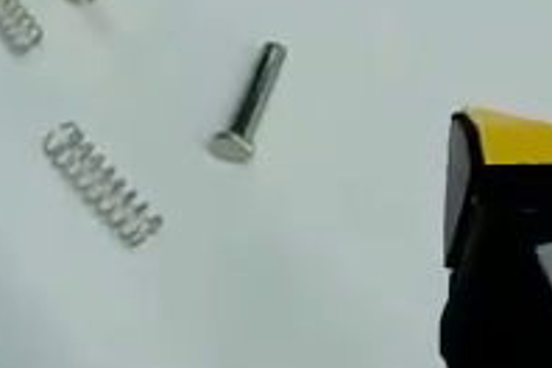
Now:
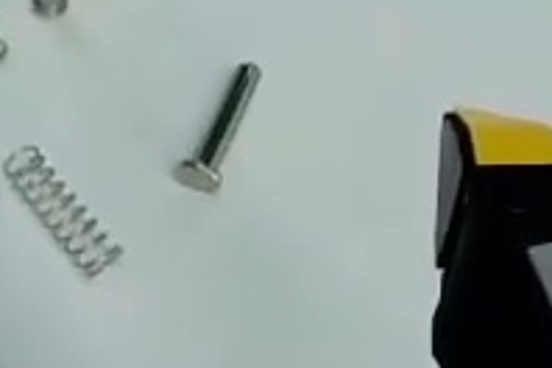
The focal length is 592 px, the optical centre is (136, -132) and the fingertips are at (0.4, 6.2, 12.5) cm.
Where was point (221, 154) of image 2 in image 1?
[253, 127]
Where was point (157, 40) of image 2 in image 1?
[184, 23]
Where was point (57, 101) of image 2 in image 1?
[92, 82]
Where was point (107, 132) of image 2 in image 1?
[142, 109]
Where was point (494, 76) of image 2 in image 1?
[502, 60]
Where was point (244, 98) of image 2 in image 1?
[271, 75]
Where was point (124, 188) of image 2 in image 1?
[161, 161]
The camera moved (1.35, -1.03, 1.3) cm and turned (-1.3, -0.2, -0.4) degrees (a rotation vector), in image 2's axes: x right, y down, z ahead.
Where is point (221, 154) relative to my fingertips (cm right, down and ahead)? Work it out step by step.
In image 1: (253, 127)
Lens distortion: too large to triangulate
Depth ≈ 20.4 cm
Right of the camera ≈ 3.2 cm
Down from the camera ≈ 10.8 cm
Offset = (right, down, depth) - fingertips = (3.2, 10.8, 20.4) - (0.4, 6.2, 12.5) = (2.8, 4.6, 7.9) cm
Would the fingertips close on that exact spot? no
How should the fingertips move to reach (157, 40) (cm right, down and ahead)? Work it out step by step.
In image 1: (184, 23)
Lens distortion: small
Without the rotation = (184, 23) rotated by (1.3, 0.2, 0.4) degrees = (185, 9)
Disparity in y = 9 - 40 = -31 px
Pixels from centre = 9 - (-132) = 141 px
Depth = (focal length * move down - pixels from centre * move ahead) / disparity = (592 * (-1.03) - 141 * 1.3) / (-31) = (-609.76 - 183.3) / (-31) = -793.06 / (-31) = 25.6 cm
Right of the camera ≈ 0.9 cm
Down from the camera ≈ 7.7 cm
Offset = (right, down, depth) - fingertips = (0.9, 7.7, 25.6) - (0.4, 6.2, 12.5) = (0.5, 1.5, 13.1) cm
Would the fingertips close on that exact spot? no
